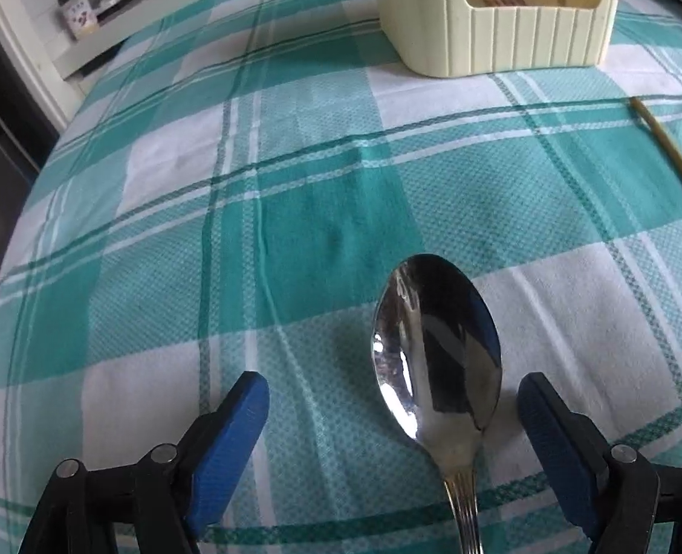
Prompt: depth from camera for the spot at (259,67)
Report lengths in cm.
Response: 26.5 centimeters.

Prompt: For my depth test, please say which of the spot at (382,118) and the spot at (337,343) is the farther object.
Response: The spot at (382,118), by depth.

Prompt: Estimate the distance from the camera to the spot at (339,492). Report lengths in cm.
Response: Its depth is about 10.8 centimeters.

